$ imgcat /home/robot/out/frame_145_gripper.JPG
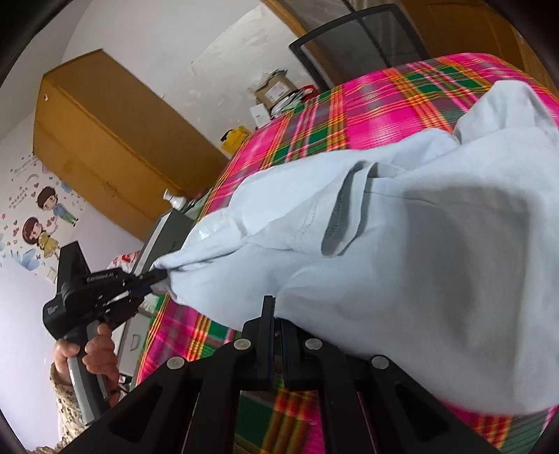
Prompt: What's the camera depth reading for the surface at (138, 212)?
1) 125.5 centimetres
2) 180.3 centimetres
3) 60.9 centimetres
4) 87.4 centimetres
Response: 1

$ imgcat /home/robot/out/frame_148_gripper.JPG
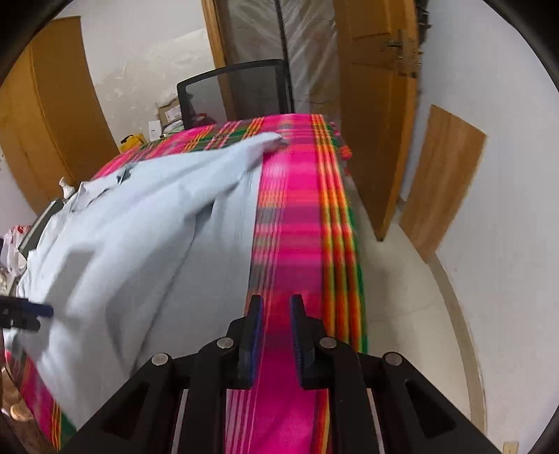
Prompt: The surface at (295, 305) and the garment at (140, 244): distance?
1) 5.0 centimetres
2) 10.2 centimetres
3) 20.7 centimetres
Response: 3

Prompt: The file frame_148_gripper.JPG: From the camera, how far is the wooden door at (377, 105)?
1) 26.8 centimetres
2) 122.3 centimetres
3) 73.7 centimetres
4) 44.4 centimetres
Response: 3

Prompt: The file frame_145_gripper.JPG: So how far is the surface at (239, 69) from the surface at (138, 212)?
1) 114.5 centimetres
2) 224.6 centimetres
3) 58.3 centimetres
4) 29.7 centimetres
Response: 1

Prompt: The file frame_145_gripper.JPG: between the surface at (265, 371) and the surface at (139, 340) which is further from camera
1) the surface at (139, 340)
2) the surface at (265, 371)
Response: 1

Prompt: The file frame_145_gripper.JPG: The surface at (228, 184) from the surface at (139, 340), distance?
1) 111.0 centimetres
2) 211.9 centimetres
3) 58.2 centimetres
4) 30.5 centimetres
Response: 1

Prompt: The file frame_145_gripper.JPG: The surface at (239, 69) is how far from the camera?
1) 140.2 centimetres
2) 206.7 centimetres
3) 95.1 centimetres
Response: 3

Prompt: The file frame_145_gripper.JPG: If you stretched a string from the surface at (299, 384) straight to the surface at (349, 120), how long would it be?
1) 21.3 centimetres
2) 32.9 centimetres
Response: 2

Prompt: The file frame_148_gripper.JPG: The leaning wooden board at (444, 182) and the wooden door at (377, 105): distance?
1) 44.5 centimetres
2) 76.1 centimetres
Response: 1

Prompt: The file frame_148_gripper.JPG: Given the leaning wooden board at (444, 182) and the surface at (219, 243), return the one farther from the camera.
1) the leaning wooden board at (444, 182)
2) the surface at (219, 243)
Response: 1

